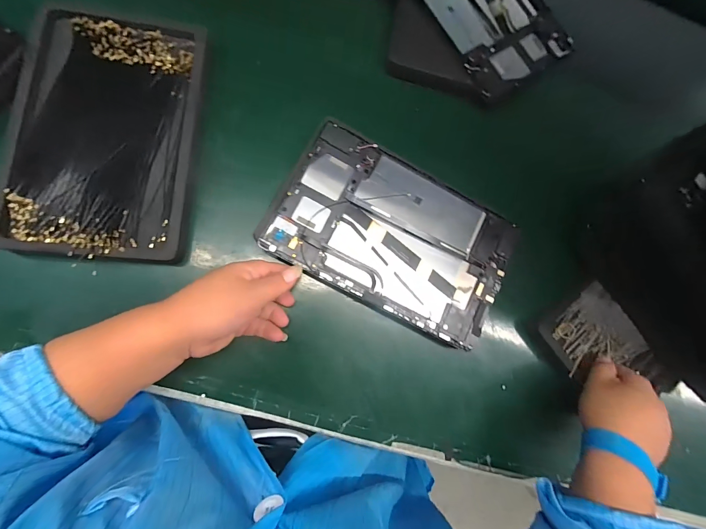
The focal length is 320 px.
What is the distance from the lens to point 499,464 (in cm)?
34.7

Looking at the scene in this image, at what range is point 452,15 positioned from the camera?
15.30 inches

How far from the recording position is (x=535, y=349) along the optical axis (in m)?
0.36

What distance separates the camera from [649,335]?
14.19 inches

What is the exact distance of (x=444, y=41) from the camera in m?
0.38

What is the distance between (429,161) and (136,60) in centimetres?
38.0

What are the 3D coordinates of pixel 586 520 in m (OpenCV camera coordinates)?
(0.177, 0.195, 0.244)

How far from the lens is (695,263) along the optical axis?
0.26 metres

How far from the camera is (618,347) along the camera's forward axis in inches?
14.27

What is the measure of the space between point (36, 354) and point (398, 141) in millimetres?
489

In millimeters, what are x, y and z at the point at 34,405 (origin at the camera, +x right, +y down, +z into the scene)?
(-205, 91, 207)

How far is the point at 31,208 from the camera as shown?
289mm

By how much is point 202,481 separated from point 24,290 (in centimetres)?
24.2

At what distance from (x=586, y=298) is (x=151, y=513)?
43.1cm

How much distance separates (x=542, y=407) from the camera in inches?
13.96

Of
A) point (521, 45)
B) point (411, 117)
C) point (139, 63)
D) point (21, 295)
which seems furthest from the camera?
point (411, 117)

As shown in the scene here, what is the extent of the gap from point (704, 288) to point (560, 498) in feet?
0.68

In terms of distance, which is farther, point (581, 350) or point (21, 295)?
point (581, 350)

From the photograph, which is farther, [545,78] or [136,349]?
[545,78]

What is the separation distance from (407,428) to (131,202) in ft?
1.17

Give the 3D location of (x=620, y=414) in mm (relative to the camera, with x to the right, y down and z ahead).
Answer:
(231, 130, 278)

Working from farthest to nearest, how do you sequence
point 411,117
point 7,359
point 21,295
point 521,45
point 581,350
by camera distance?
point 411,117, point 521,45, point 581,350, point 21,295, point 7,359

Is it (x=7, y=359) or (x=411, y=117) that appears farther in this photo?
(x=411, y=117)
